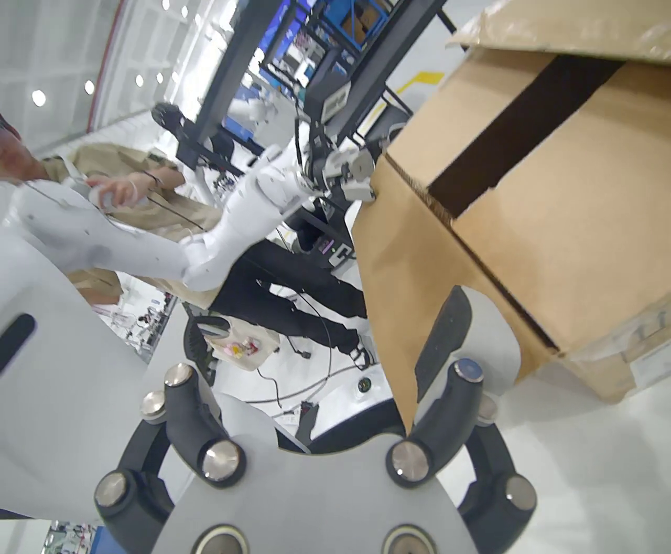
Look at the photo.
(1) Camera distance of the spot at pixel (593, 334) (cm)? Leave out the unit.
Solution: 10.5
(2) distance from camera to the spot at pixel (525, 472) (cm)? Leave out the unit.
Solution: 21.6
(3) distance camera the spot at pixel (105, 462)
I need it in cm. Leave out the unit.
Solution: 25.5
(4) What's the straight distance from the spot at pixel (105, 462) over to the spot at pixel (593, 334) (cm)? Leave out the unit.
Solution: 42.6
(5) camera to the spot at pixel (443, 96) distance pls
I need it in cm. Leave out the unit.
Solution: 26.9
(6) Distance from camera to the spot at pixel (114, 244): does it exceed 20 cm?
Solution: Yep
